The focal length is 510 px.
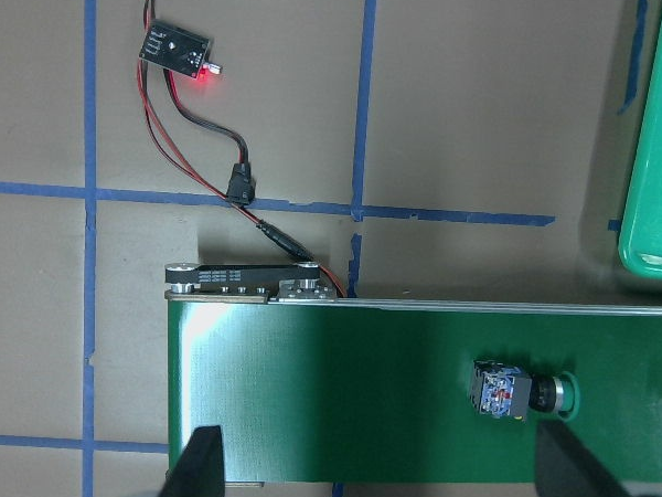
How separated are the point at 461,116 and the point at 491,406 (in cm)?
25.1

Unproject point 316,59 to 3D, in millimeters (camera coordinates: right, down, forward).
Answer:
(-13, -167, 451)

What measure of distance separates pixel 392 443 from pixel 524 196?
0.251 meters

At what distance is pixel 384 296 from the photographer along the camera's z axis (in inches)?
18.85

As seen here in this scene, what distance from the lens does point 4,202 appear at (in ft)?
1.502

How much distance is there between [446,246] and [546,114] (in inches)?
5.90

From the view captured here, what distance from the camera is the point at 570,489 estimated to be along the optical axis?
0.398 feet

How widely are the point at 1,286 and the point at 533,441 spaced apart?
486mm

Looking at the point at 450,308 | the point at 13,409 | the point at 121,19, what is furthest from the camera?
the point at 13,409

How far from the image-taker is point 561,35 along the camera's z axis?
456 mm

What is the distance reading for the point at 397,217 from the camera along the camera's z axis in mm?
471

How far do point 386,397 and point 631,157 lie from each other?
0.315 m

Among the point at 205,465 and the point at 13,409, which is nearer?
the point at 205,465

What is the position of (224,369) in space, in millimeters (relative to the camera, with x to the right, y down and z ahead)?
(-85, 96, 408)

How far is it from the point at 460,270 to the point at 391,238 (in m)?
0.073

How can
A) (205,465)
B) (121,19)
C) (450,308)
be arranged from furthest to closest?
(121,19)
(450,308)
(205,465)

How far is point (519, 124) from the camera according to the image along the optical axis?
46.4cm

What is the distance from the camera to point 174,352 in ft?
1.331

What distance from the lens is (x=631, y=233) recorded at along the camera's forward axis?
0.454 m

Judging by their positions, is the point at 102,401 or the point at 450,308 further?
the point at 102,401

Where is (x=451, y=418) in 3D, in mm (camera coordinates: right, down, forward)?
(99, 139, 418)

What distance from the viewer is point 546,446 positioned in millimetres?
135
